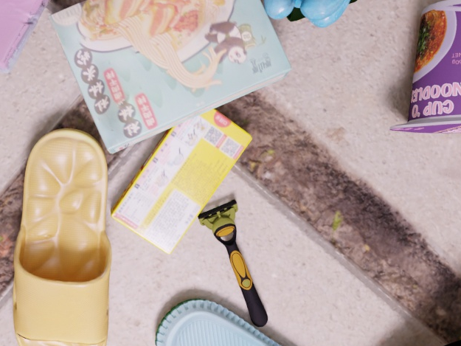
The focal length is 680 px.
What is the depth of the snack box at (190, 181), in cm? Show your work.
Endpoints: (222, 113), (137, 235)
Actual size: about 15.3 cm
Size in the image = sqrt((222 - 137)^2 + (235 - 113)^2) = 149 px
Depth = focal length * actual size / size in the image = 680 * 15.3 / 149 = 69.8 cm
